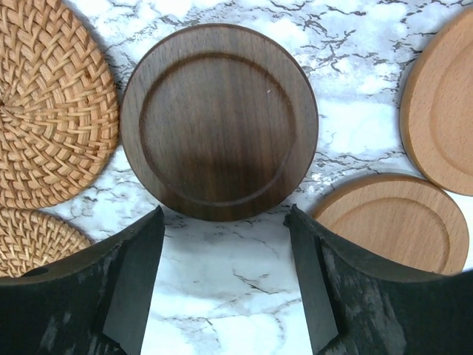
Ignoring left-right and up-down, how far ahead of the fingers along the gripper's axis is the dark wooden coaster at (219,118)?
2.2 centimetres in the pointing direction.
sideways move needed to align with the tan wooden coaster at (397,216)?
Around 8.6 centimetres right.
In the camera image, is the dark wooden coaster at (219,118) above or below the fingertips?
In the camera image, the dark wooden coaster at (219,118) is above the fingertips.
